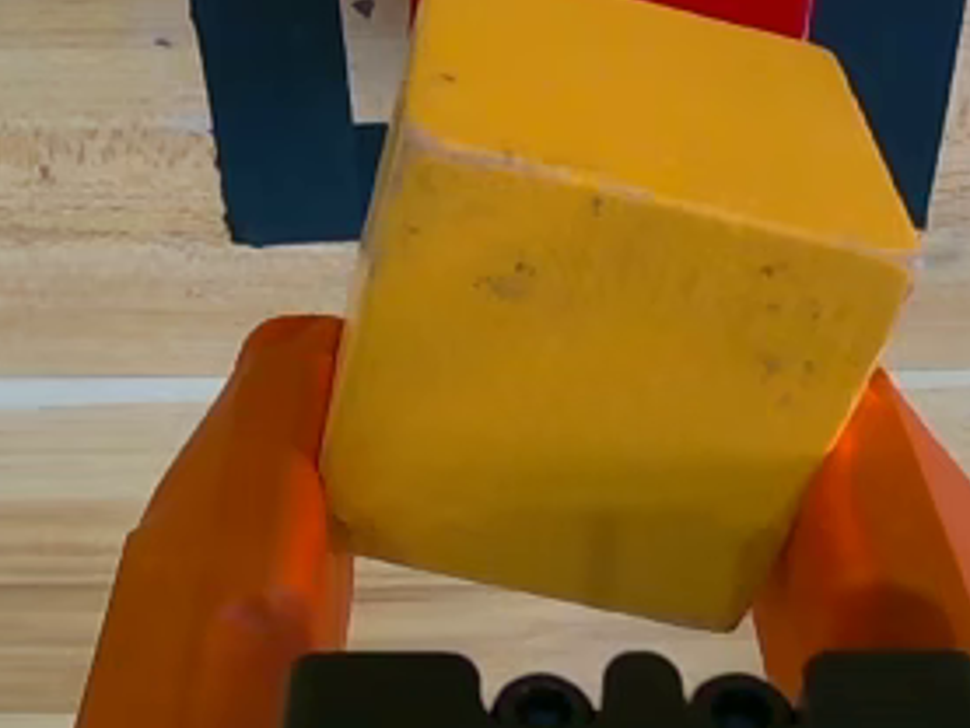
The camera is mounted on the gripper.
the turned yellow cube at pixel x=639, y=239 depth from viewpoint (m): 0.104
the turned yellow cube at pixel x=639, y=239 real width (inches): 1.6
